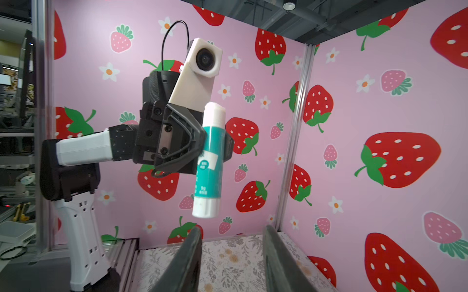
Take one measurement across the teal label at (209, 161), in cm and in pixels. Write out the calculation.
Real span ~ 2.2 cm
Edges: (198, 161), (222, 163)
Apparent span = sqrt((222 - 198)**2 + (163 - 161)**2) = 24 px
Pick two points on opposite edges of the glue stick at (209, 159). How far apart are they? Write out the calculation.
Real span ~ 2.2 cm
Edges: (198, 159), (223, 161)
Apparent span = sqrt((223 - 198)**2 + (161 - 159)**2) = 25 px
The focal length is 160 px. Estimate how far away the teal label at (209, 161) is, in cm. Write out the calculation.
Distance from the camera = focal length * real span / apparent span = 160 * 2.2 / 24 = 14.7 cm
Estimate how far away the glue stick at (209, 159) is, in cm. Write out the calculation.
Distance from the camera = focal length * real span / apparent span = 160 * 2.2 / 25 = 14.1 cm
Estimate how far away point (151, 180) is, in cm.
71.0
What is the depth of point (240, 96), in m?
0.778
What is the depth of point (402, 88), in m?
0.513
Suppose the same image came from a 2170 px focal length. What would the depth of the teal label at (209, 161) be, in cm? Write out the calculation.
Distance from the camera = focal length * real span / apparent span = 2170 * 2.2 / 24 = 198.9 cm
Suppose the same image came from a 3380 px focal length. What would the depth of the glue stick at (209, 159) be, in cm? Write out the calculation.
Distance from the camera = focal length * real span / apparent span = 3380 * 2.2 / 25 = 297.4 cm
